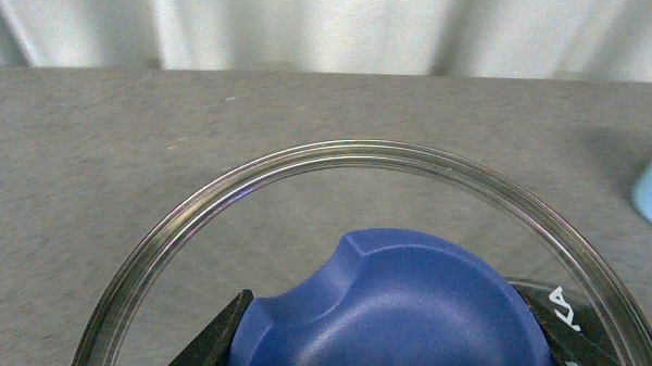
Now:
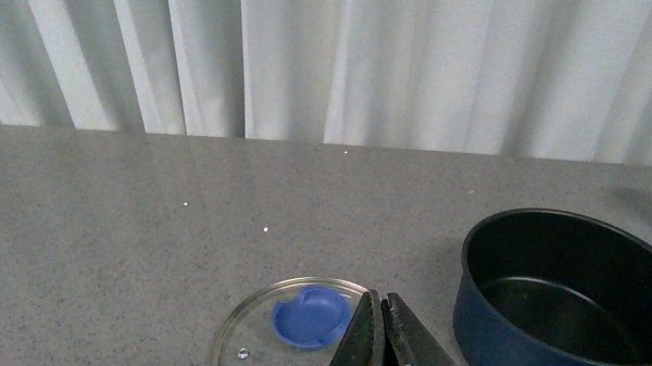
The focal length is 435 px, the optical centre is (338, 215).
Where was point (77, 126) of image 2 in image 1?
out of view
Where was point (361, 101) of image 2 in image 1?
[208, 4]
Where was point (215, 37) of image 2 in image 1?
out of view
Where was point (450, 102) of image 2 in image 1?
[354, 1]
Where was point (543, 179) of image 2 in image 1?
[489, 120]
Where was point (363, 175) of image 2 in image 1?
[225, 135]
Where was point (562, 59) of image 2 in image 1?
out of view
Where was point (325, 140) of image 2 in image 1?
[166, 66]
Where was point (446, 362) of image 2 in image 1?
on the gripper
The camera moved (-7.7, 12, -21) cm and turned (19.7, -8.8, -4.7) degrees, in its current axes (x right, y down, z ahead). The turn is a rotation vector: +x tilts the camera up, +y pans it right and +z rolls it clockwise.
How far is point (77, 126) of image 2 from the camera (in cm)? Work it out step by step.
Same point in image 1: out of view, so can't triangulate
Estimated depth ≈ 73.7 cm
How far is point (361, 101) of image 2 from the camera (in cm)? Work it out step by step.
Same point in image 1: (208, 4)
Lens distortion: small
Without the rotation = (208, 4) rotated by (-19.7, 8.8, 4.7) degrees = (297, 165)
Disparity in x = 297 - 361 = -64 px
Pixels from centre = 297 - 338 = -41 px
Depth = (focal length · move right - pixels from centre · move ahead) / disparity = (435 · (-7.7) - (-41) · (-21)) / (-64) = (-3349.5 - 861) / (-64) = -4210.5 / (-64) = 65.8 cm
